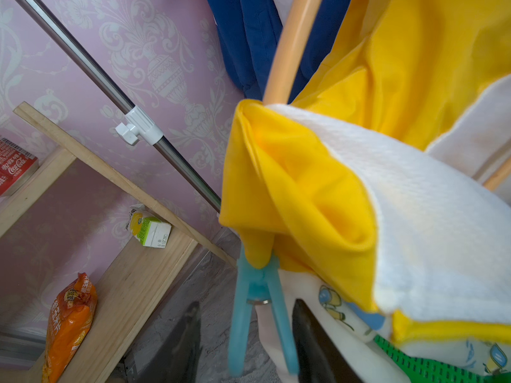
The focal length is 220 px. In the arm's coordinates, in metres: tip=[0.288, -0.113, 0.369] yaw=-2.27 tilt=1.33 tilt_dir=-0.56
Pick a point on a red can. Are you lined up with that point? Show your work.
Red can: at (5, 168)
Spot straight below the gripper: (332, 370)
Offset right in the picture ≈ -0.293 m
Offset up in the picture ≈ 0.177 m
Picture right, in the arm's axes = (cos(yaw), sin(yaw)) = (cos(-2.27), sin(-2.27)) = (-0.644, -0.765)
Picture up, in the arm's axes = (-sin(yaw), cos(yaw)) = (0.765, -0.644)
Move = offset right × picture right + offset up × picture up = -0.293 × (-0.644, -0.765) + 0.177 × (0.765, -0.644) = (0.324, 0.110) m
Target = tip + move = (0.288, -0.113) + (0.324, 0.110) = (0.612, -0.003) m
Distance to move = √(0.324² + 0.110²) = 0.342 m
Lined up (within 0.02 m)? 0.342 ≥ 0.02, so no
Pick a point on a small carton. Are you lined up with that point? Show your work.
Small carton: at (150, 230)
Spot straight below the gripper: (332, 370)
Offset right in the picture ≈ -0.253 m
Offset up in the picture ≈ 0.198 m
Picture right, in the arm's axes = (cos(yaw), sin(yaw)) = (cos(-2.27), sin(-2.27)) = (-0.644, -0.765)
Picture up, in the arm's axes = (-sin(yaw), cos(yaw)) = (0.765, -0.644)
Move = offset right × picture right + offset up × picture up = -0.253 × (-0.644, -0.765) + 0.198 × (0.765, -0.644) = (0.314, 0.066) m
Target = tip + move = (0.288, -0.113) + (0.314, 0.066) = (0.602, -0.047) m
Distance to move = √(0.314² + 0.066²) = 0.321 m
Lined up (within 0.02 m)? 0.321 ≥ 0.02, so no
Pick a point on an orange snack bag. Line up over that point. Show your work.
Orange snack bag: at (73, 306)
Spot straight below the gripper: (332, 370)
Offset right in the picture ≈ -0.386 m
Offset up in the picture ≈ 0.102 m
Picture right, in the arm's axes = (cos(yaw), sin(yaw)) = (cos(-2.27), sin(-2.27)) = (-0.644, -0.765)
Picture up, in the arm's axes = (-sin(yaw), cos(yaw)) = (0.765, -0.644)
Move = offset right × picture right + offset up × picture up = -0.386 × (-0.644, -0.765) + 0.102 × (0.765, -0.644) = (0.327, 0.230) m
Target = tip + move = (0.288, -0.113) + (0.327, 0.230) = (0.615, 0.117) m
Distance to move = √(0.327² + 0.230²) = 0.400 m
Lined up before moving (within 0.02 m)? 0.400 ≥ 0.02, so no
